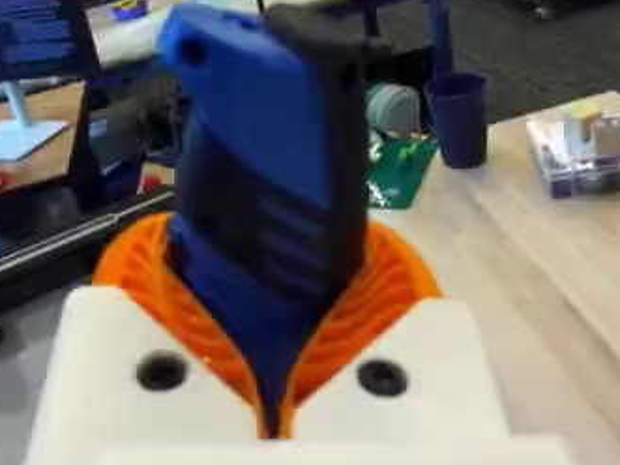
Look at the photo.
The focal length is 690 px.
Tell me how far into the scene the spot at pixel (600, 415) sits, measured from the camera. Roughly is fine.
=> 53 centimeters
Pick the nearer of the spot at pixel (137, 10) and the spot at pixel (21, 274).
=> the spot at pixel (21, 274)
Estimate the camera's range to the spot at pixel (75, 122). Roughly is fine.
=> 159 centimeters
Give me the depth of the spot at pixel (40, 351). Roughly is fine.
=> 28 centimeters
